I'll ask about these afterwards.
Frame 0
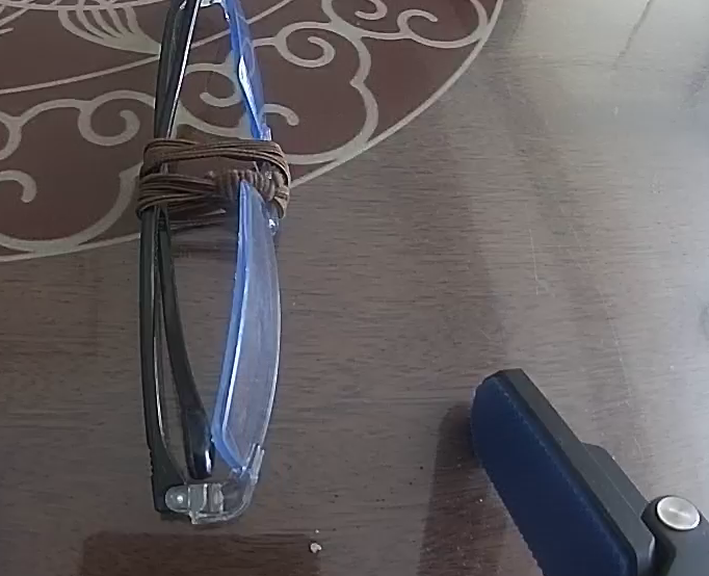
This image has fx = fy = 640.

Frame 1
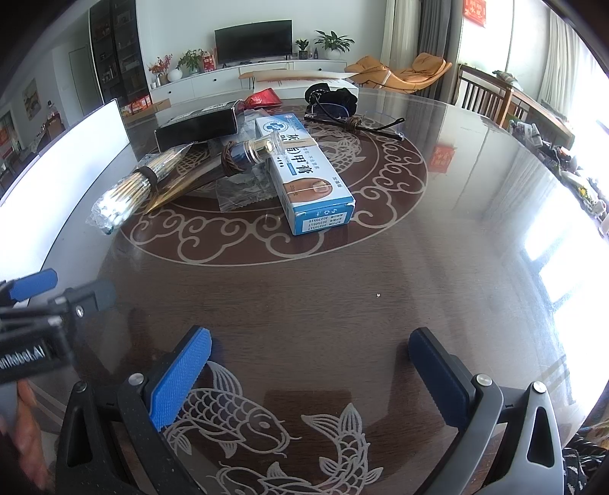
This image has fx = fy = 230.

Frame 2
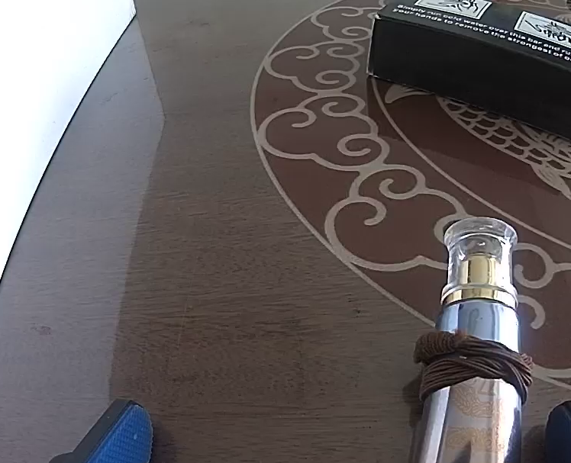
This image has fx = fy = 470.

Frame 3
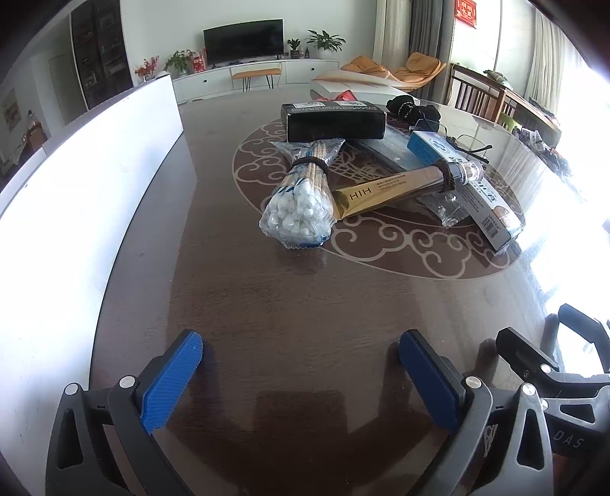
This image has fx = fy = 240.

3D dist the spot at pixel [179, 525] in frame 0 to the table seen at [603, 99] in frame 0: 0.163 meters
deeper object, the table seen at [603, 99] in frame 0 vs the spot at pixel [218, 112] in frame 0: The table seen at [603, 99] in frame 0
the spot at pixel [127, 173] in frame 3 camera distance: 0.159 meters
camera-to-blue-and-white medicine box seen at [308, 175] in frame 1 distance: 0.154 meters
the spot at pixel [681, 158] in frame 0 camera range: 0.176 meters
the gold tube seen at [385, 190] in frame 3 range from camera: 0.160 meters
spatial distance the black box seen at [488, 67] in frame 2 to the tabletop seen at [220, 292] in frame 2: 0.139 meters
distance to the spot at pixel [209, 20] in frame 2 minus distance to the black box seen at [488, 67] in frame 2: 0.105 meters
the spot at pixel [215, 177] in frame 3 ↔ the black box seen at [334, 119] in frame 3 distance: 0.128 meters
